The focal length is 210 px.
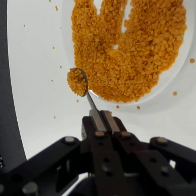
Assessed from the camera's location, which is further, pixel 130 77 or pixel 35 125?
pixel 35 125

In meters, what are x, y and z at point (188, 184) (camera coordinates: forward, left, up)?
(0.087, -0.033, -0.032)

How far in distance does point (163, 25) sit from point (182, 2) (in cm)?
2.3

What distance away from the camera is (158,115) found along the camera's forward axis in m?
0.257

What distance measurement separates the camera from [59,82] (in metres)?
0.391

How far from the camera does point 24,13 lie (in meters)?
0.419

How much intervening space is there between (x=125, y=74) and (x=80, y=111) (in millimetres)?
136

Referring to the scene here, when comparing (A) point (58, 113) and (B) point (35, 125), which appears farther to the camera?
(B) point (35, 125)

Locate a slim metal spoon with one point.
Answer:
[91,101]

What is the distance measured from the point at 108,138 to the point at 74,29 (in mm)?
224

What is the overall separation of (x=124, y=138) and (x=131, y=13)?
16.0cm

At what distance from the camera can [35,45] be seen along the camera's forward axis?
16.50 inches

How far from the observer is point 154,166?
3.87 inches

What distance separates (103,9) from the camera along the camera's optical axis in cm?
25.8

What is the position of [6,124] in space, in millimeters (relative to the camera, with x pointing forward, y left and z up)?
(3229, 1475, -424)

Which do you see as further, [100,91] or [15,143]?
[15,143]

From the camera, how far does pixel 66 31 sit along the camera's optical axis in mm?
317

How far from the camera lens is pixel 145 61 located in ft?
0.781
